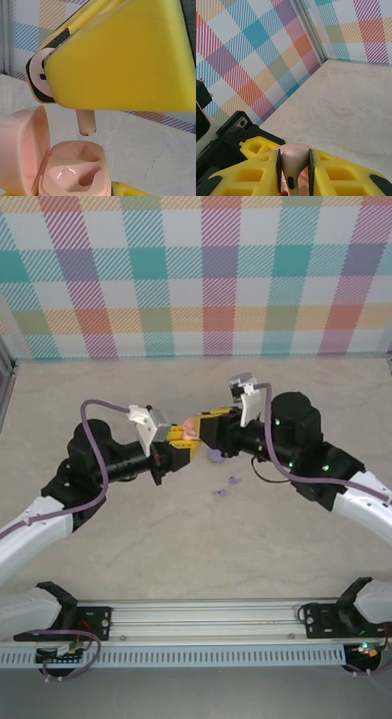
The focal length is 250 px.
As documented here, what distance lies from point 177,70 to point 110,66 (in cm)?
1.6

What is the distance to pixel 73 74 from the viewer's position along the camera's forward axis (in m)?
0.07

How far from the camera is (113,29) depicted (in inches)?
2.44

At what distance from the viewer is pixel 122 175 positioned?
50.7 cm

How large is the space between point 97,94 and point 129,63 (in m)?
0.01

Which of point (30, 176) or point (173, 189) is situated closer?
point (30, 176)

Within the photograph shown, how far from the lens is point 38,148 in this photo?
0.262 feet

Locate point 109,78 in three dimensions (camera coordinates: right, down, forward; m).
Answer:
(0.003, -0.005, 0.066)

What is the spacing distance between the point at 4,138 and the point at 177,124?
2.471ft

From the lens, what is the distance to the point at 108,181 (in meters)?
0.07

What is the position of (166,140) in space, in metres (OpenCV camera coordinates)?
(0.168, 0.105, 0.639)

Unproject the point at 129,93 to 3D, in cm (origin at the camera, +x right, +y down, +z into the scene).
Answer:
(0.8, -0.1, 6.6)

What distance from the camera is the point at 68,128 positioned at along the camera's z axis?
0.61 m

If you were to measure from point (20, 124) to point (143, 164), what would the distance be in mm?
510

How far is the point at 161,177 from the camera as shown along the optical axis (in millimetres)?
520

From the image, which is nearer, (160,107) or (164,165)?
(160,107)

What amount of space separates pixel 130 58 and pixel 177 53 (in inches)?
0.43

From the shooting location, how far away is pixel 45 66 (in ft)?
0.23

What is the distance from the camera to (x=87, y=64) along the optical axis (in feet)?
0.22

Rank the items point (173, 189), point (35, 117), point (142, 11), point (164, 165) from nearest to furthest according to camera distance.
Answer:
1. point (142, 11)
2. point (35, 117)
3. point (173, 189)
4. point (164, 165)

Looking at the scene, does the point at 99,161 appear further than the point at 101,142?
No

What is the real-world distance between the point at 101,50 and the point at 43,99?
3.1 cm

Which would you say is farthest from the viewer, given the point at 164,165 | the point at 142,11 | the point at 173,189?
the point at 164,165
